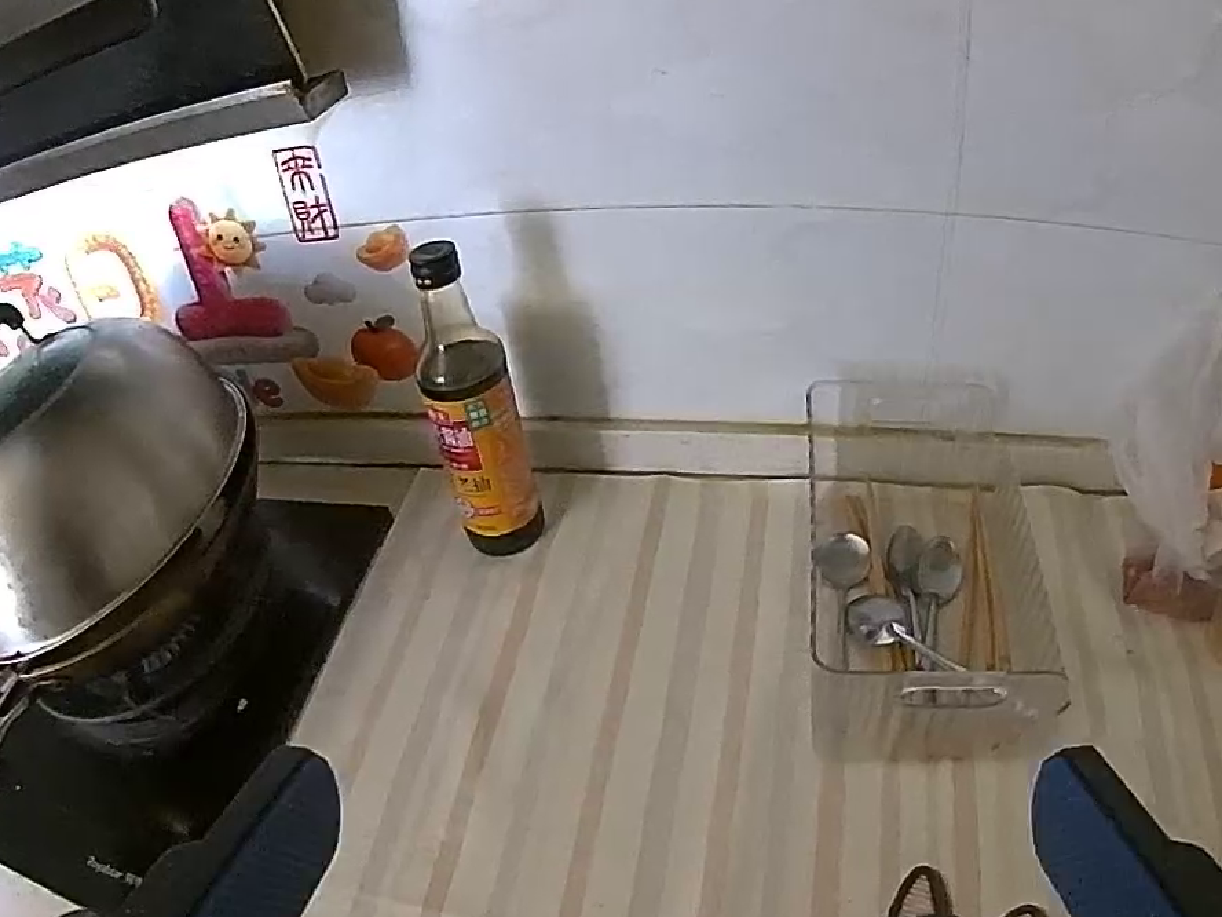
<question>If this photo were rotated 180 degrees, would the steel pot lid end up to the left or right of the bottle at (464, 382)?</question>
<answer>right</answer>
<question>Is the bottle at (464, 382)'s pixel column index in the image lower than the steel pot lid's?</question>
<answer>no</answer>
